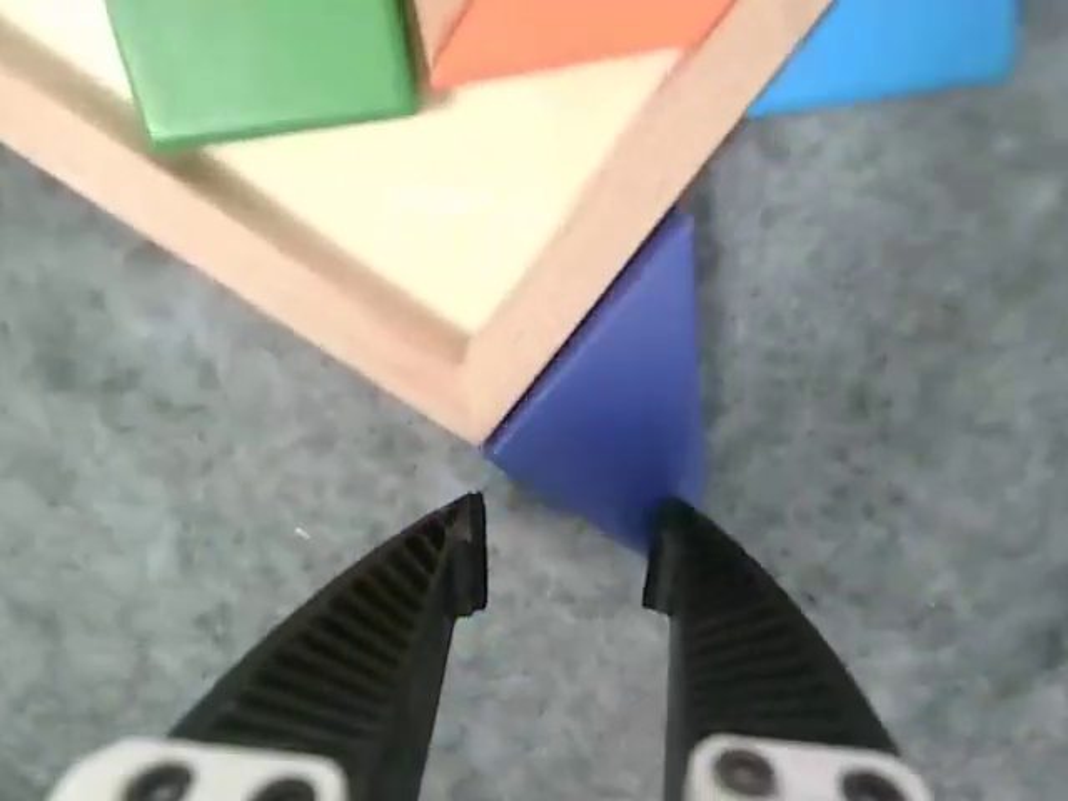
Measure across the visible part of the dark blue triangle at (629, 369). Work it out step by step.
True span: about 2.4 cm
Endpoints: (578, 328), (703, 428)
Apparent span = sqrt((703 - 578)^2 + (428 - 328)^2) = 160 px
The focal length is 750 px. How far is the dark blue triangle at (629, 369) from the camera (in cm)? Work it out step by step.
Distance from the camera = focal length * true span / apparent span = 750 * 2.4 / 160 = 11.2 cm
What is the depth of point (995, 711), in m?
0.15
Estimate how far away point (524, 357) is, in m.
0.11
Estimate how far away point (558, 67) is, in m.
0.09
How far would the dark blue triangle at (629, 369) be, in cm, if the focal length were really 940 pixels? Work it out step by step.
Distance from the camera = focal length * true span / apparent span = 940 * 2.4 / 160 = 14.1 cm
